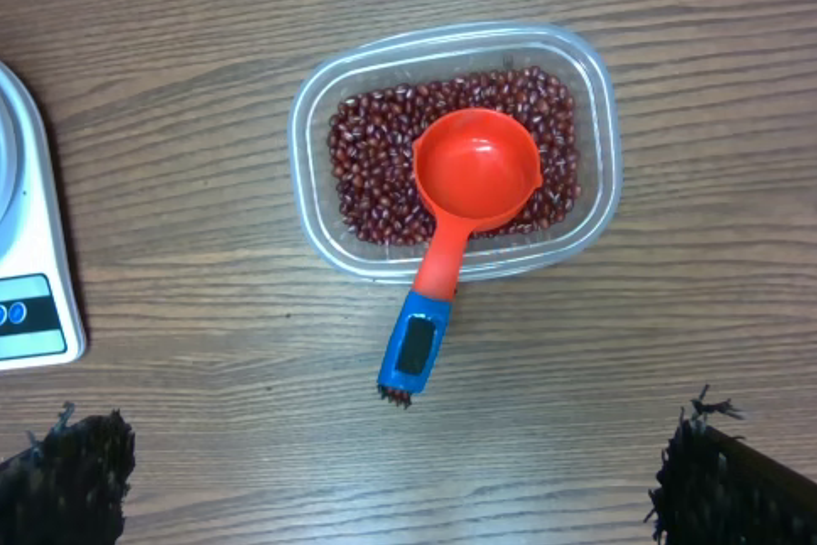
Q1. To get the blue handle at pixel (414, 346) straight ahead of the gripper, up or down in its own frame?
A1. It's down in the gripper's frame.

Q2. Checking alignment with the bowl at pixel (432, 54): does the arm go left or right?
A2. That's right.

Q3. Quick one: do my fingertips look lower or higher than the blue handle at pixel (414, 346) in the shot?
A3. In the shot, the fingertips appear lower than the blue handle at pixel (414, 346).

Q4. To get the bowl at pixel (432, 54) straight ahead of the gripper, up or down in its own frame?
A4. The gripper should go up.

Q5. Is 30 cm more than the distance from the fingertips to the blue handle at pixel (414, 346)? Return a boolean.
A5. True

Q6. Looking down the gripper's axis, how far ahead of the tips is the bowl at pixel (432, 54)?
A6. 0.21 m ahead.

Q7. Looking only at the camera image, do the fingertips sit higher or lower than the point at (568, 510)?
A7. In the camera image, the fingertips appear higher than the point at (568, 510).

